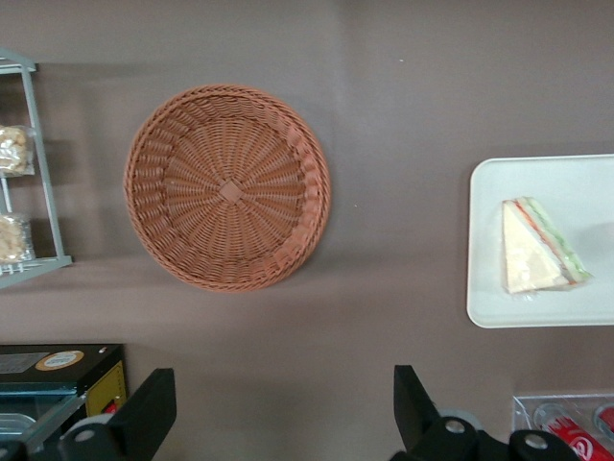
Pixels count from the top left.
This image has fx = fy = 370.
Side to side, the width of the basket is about 29.1 cm.
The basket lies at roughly 56.4 cm from the camera.
